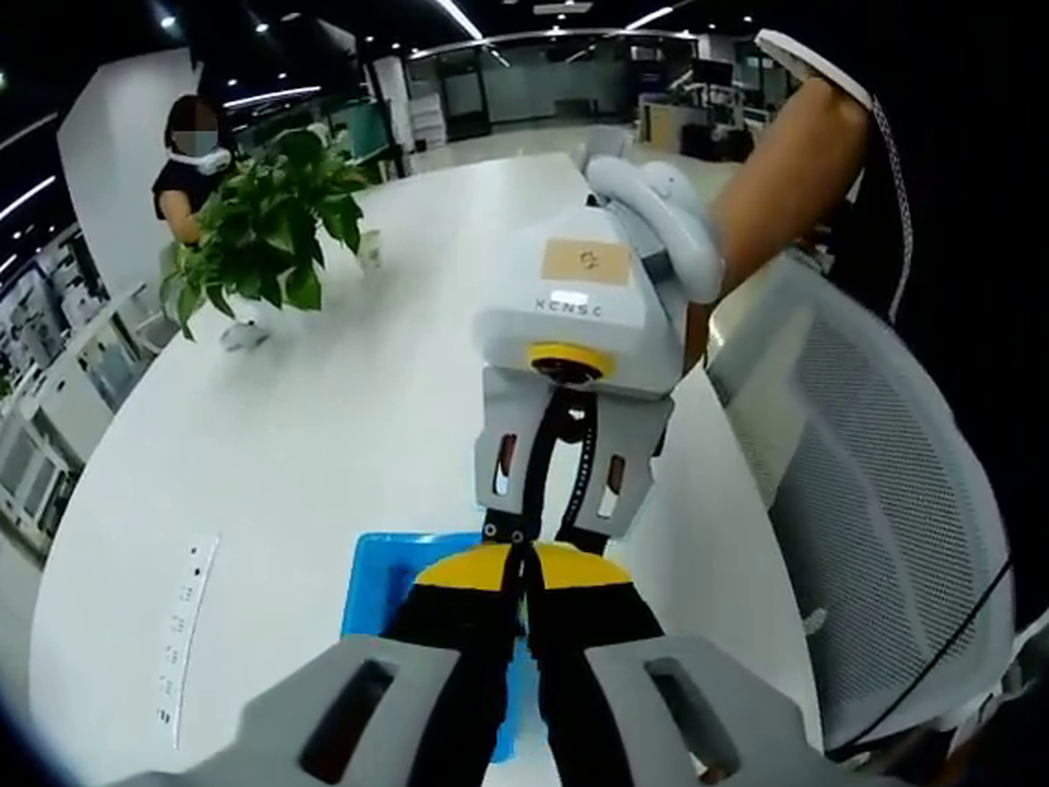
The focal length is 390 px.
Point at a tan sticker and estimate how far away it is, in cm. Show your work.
Location: (571, 261)
Endpoints: (544, 258), (629, 265)
Span in the image = √((629 − 544)² + (265 − 258)²) = 85 px
Physical span ≈ 2.5 cm
Depth = focal length × physical span / span in the image = 390 × 2.5 / 85 = 11.5 cm
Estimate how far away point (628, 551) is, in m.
0.282
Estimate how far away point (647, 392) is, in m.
0.147
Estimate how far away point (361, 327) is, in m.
0.596
